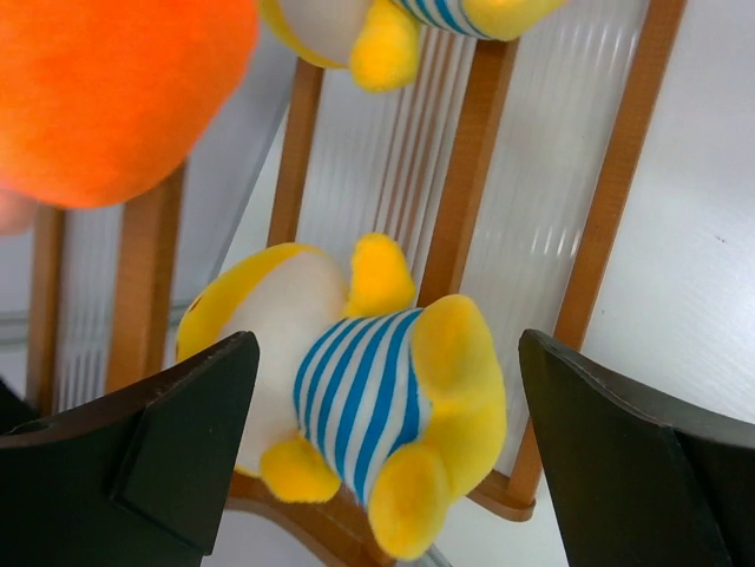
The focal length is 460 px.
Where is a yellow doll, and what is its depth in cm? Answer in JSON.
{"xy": [379, 398], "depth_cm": 17.9}
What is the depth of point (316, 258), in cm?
23.5
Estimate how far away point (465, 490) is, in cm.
17.9
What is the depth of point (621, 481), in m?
0.084
